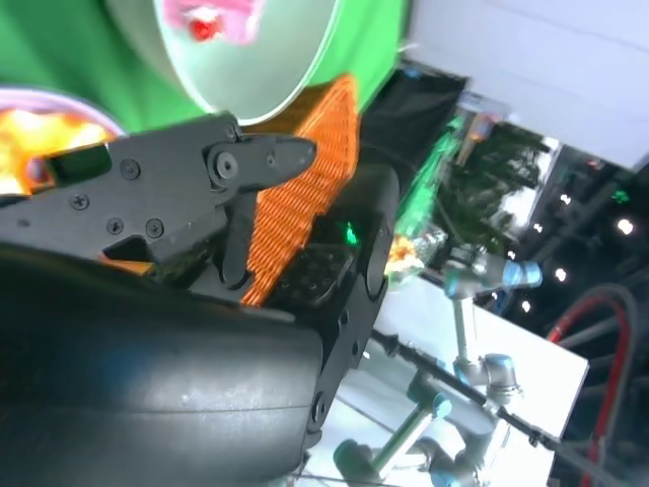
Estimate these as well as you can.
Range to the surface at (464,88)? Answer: The depth is 1.19 m.
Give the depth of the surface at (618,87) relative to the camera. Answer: That's 2.02 m.
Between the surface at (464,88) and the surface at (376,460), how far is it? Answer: Approximately 1.22 m.
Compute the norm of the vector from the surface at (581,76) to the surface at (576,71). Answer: They're about 0.04 m apart.
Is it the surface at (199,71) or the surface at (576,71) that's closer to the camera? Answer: It's the surface at (199,71).
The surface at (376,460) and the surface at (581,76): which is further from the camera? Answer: The more distant is the surface at (581,76).
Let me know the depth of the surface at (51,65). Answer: Estimated at 0.23 m.
